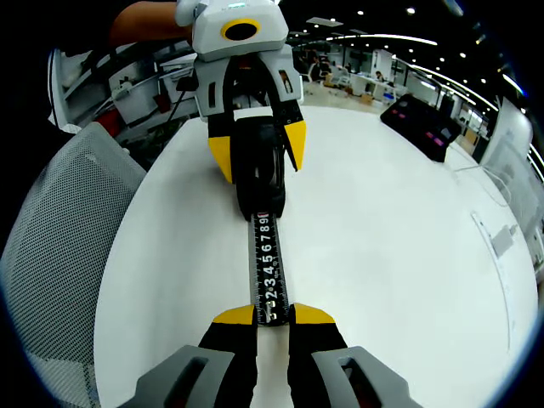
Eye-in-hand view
- width of the tape measure: 23 millimetres
